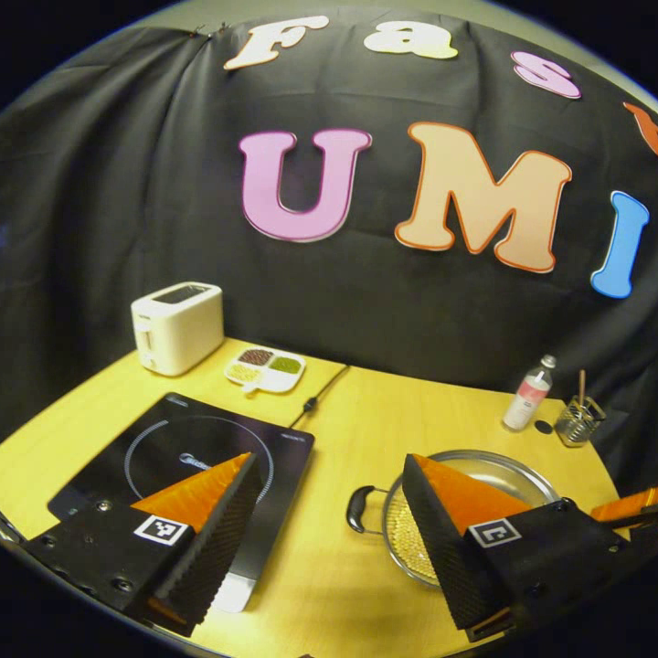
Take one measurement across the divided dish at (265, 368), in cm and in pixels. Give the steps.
Real size ≈ 17.0 cm
Edges: (227, 369), (304, 371)
Size in the image = √((304 − 227)² + (371 − 369)²) = 77 px
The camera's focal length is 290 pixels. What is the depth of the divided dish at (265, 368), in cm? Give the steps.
Distance = focal length × real size / size in the image = 290 × 17.0 / 77 = 64.0 cm
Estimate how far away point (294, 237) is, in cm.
60.1
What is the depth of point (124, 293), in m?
0.66
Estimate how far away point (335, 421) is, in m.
0.50
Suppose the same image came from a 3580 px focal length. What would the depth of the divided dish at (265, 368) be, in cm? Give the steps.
Distance = focal length × real size / size in the image = 3580 × 17.0 / 77 = 790.4 cm
